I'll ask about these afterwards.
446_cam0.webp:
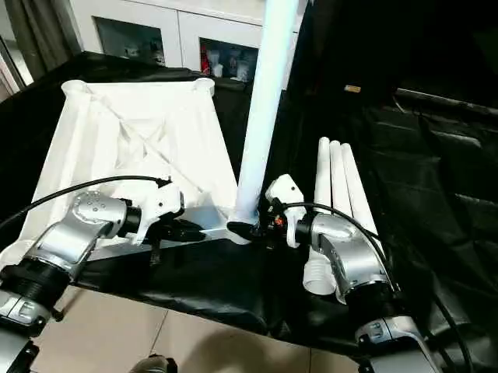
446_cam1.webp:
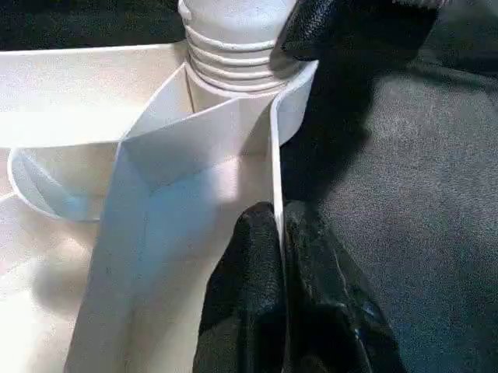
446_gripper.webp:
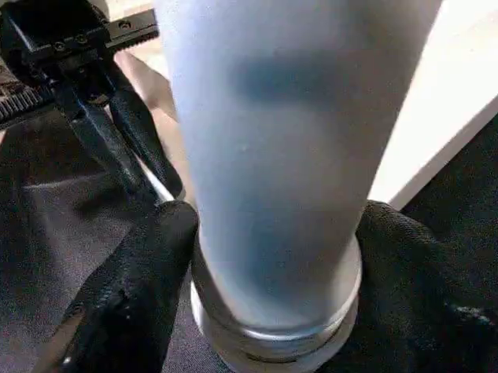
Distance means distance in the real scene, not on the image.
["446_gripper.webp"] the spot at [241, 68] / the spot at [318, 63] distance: 1.2 cm
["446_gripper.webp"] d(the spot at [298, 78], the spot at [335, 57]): 0.7 cm
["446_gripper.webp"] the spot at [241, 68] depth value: 5.1 cm
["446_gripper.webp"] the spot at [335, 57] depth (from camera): 4.9 cm
